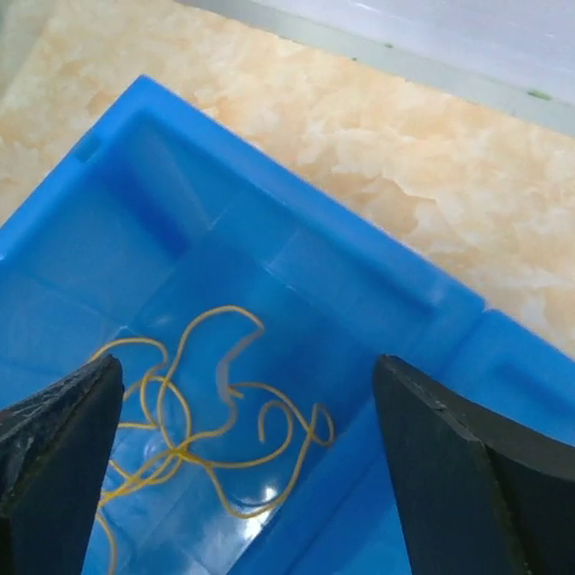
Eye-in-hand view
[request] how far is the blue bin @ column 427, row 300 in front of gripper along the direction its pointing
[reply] 2.1 centimeters
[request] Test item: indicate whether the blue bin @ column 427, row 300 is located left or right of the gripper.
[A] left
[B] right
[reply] [B]
